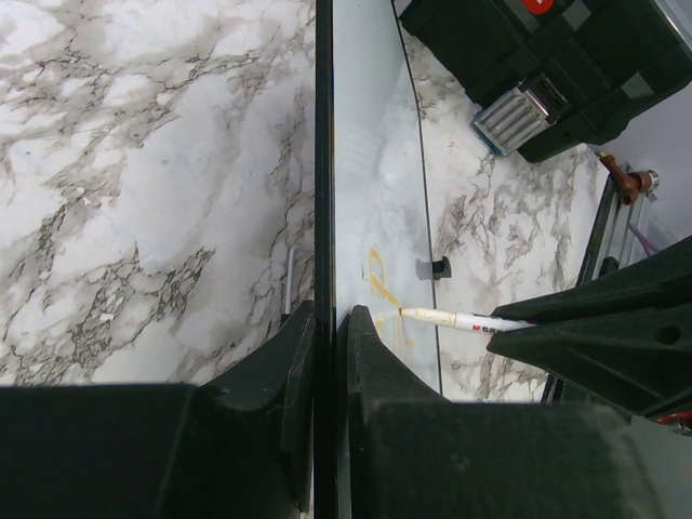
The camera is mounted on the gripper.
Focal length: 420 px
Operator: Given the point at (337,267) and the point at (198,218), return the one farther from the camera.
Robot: point at (198,218)
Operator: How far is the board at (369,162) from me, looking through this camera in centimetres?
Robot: 19.4
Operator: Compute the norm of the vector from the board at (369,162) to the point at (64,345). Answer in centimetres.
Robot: 23.4
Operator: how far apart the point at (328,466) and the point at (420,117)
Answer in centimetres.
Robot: 46.3
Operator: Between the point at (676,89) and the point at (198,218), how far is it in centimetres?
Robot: 50.0
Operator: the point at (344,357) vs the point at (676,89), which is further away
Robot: point at (676,89)
